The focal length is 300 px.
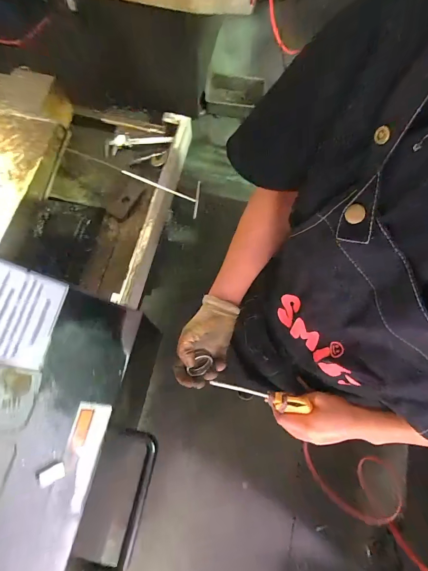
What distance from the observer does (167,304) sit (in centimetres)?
151.5

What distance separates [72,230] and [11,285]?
66.4cm

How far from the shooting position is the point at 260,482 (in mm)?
1312

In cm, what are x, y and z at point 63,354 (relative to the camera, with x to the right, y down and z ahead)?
(-16.5, 7.5, 33.2)

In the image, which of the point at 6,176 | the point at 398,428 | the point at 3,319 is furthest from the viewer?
the point at 6,176

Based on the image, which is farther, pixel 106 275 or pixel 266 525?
pixel 266 525

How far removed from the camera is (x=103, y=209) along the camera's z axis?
2.998 feet

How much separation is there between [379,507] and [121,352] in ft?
3.818

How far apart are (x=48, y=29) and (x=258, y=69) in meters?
1.184

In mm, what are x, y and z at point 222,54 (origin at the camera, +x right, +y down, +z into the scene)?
(49, -1363, 1791)

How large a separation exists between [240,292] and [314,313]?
14.7 centimetres

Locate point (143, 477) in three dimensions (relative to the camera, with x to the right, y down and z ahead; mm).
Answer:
(-107, 292, 461)

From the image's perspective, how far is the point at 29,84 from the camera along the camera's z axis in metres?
0.866

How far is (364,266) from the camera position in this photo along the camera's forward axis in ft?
0.865

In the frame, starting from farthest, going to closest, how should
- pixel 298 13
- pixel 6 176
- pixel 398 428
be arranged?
pixel 298 13
pixel 6 176
pixel 398 428

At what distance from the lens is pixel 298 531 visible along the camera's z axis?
1263 millimetres

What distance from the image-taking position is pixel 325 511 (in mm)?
1256

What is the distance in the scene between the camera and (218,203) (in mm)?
1594

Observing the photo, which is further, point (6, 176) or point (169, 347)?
point (169, 347)

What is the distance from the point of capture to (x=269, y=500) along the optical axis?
1.299 m

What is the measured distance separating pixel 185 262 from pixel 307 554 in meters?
1.354

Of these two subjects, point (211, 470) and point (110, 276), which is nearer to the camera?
point (110, 276)

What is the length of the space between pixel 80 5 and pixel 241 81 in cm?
81.1
